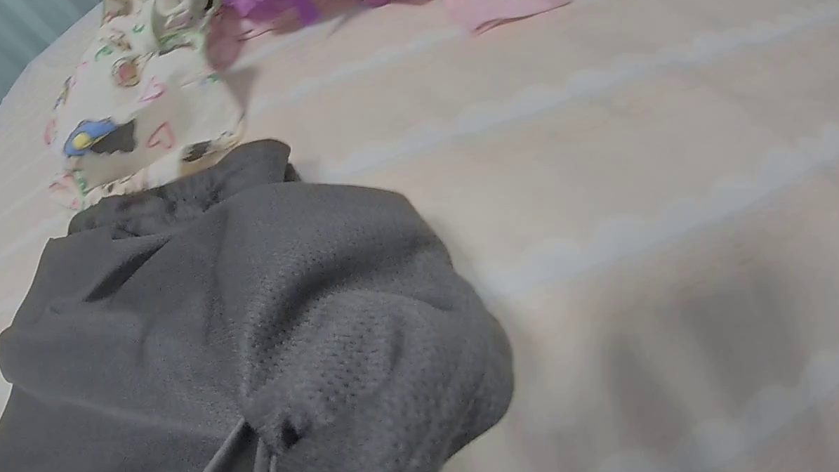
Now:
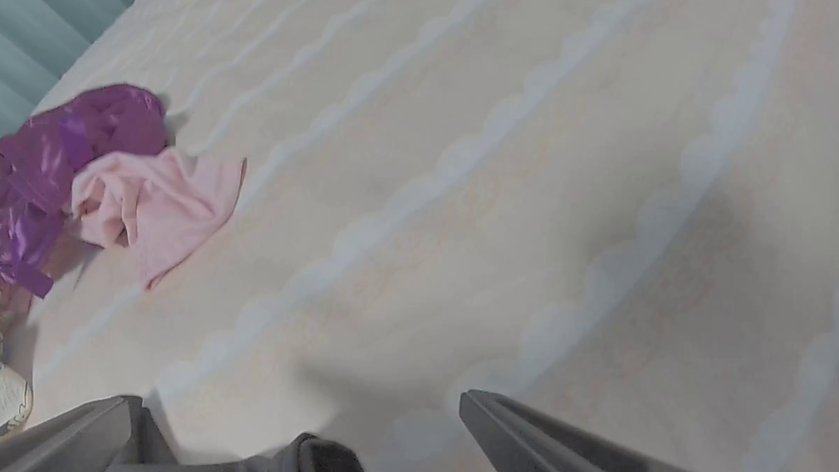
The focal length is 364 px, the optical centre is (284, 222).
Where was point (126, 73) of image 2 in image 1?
out of view
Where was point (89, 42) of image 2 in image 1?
out of view
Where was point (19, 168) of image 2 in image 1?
out of view
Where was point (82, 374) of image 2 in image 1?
[360, 96]
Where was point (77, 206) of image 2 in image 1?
out of view
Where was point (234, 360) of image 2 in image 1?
[615, 90]
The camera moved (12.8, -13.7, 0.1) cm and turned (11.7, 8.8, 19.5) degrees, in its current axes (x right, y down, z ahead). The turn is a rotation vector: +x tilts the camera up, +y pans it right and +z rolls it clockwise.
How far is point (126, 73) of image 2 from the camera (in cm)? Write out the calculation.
Match in image 1: out of view, so can't triangulate
Depth by eye ~ 49.6 cm
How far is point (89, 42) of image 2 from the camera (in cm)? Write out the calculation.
Match in image 1: out of view, so can't triangulate
Depth by eye ~ 124.5 cm
